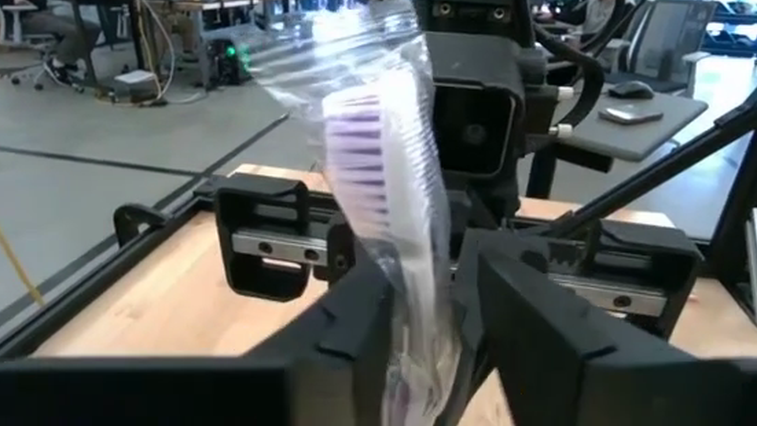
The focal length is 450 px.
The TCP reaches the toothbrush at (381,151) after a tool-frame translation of 0.5 inches to the left, 1.3 inches up and 0.7 inches back.
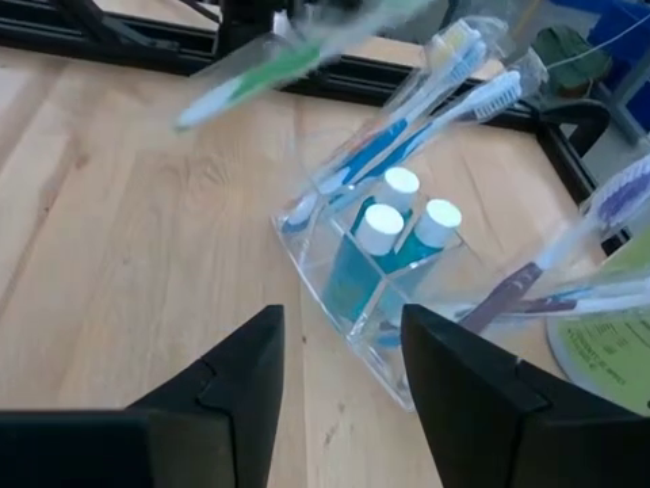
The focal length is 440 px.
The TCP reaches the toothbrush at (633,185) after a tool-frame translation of 4.3 inches to the right, 0.9 inches up and 2.2 inches forward.
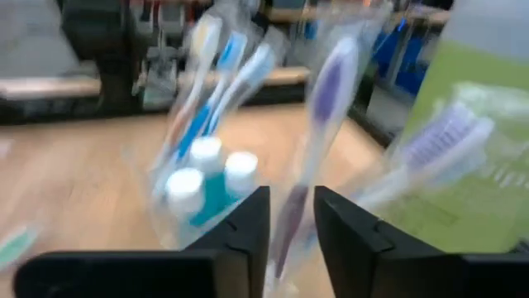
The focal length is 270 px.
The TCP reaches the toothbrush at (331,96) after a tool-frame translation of 0.5 inches to the right, 1.6 inches up and 0.0 inches forward.
